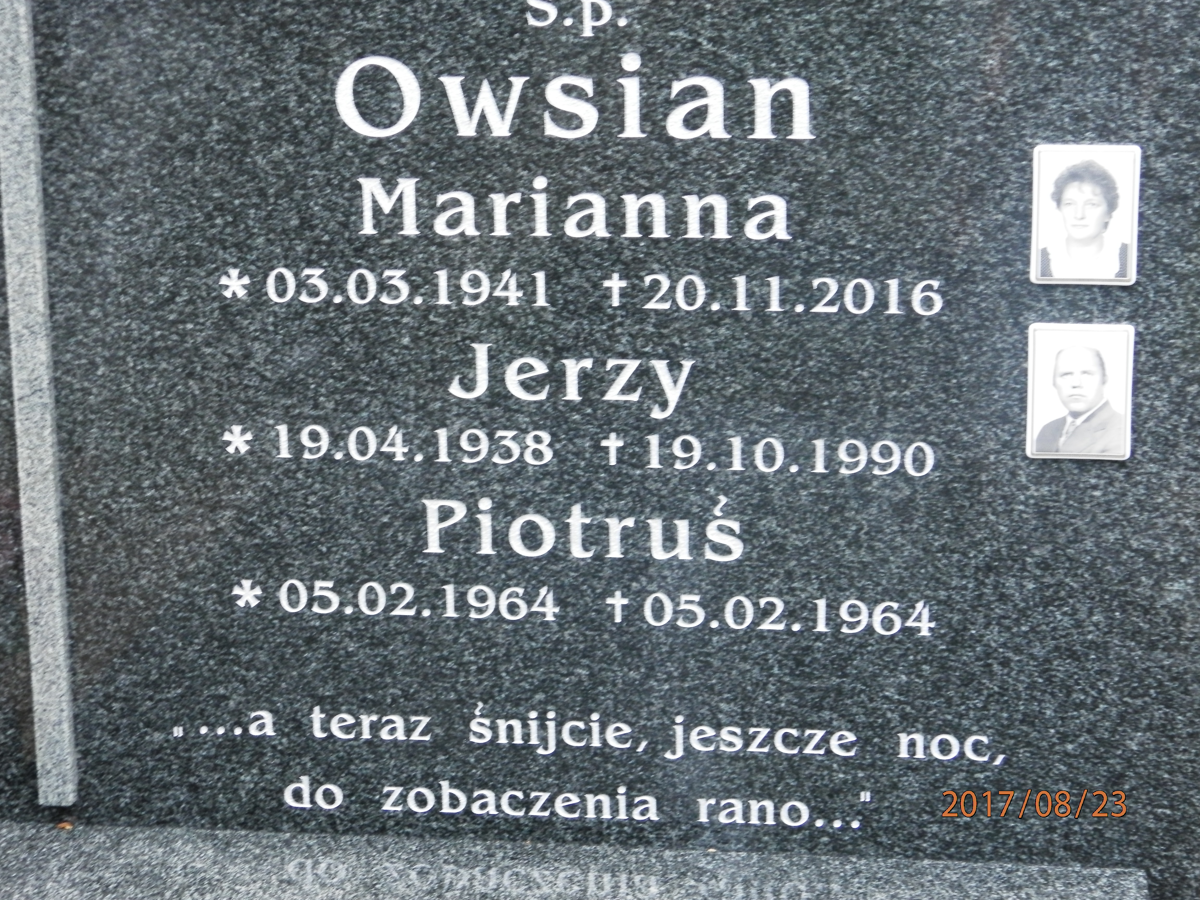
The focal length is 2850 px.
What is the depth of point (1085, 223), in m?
2.41
